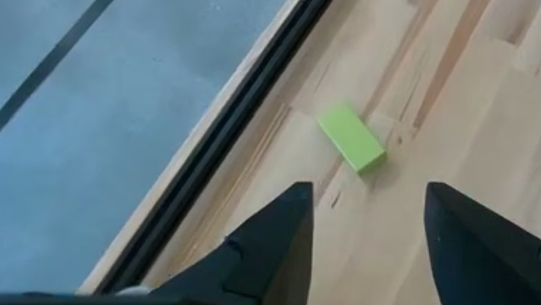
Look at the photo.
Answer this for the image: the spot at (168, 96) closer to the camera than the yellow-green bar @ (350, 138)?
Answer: No.
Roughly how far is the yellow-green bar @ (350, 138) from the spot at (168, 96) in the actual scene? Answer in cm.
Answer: 127.3 centimeters.
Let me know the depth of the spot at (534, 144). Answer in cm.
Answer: 34.2 centimeters.
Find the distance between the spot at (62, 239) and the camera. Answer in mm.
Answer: 1473 millimeters.
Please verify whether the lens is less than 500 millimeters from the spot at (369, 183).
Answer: Yes.
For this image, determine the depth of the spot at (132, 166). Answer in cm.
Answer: 150.6 centimeters.
